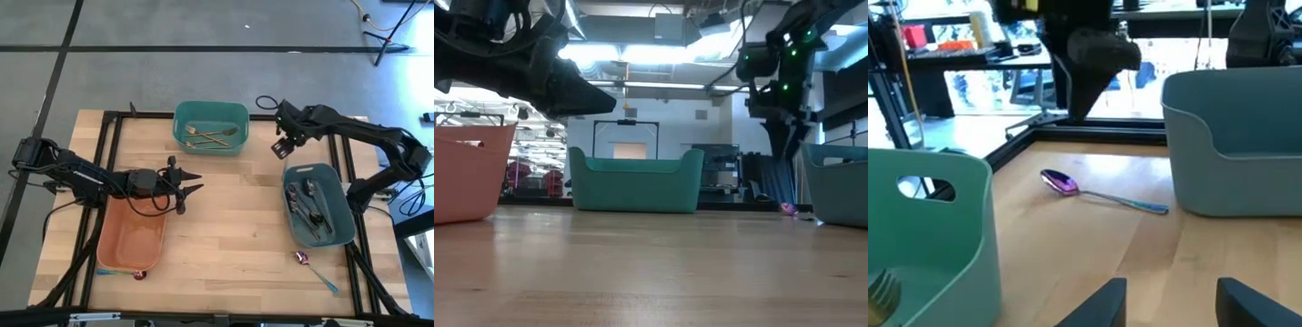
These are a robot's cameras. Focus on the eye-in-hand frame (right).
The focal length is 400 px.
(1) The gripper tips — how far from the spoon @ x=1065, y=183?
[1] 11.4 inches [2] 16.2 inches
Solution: [2]
